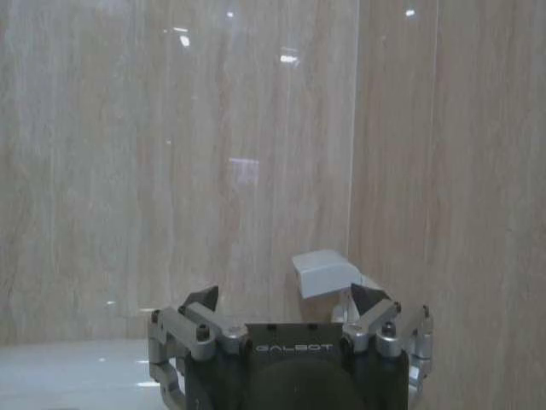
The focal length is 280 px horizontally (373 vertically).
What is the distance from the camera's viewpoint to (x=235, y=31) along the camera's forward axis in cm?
55.8

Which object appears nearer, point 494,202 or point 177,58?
point 494,202

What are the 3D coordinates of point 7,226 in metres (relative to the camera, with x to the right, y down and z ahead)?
(-0.494, 0.025, 0.507)

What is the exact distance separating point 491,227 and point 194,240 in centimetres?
48.1

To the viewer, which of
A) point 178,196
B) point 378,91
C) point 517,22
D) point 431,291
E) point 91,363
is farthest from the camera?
point 178,196

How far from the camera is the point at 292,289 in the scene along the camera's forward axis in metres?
0.592

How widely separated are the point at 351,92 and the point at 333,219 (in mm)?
206

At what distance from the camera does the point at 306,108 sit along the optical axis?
585 millimetres

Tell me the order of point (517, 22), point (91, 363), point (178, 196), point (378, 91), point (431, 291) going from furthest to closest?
point (178, 196) → point (378, 91) → point (91, 363) → point (431, 291) → point (517, 22)

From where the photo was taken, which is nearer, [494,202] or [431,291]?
[494,202]

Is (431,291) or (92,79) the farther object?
(92,79)

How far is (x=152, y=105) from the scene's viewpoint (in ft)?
1.775

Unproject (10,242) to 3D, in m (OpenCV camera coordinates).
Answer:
(-0.489, 0.046, 0.508)

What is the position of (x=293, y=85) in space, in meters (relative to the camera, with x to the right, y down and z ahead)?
(0.034, -0.192, 0.580)

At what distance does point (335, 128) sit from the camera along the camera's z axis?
59.4 centimetres

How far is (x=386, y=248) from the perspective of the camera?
1.509ft

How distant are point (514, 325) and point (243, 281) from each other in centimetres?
43.7

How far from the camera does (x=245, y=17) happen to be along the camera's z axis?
55.9 cm

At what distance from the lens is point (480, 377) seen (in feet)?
0.928

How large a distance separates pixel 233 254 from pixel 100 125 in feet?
1.037

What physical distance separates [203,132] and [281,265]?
258mm

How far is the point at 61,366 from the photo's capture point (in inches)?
15.19

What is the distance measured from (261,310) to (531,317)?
438 millimetres
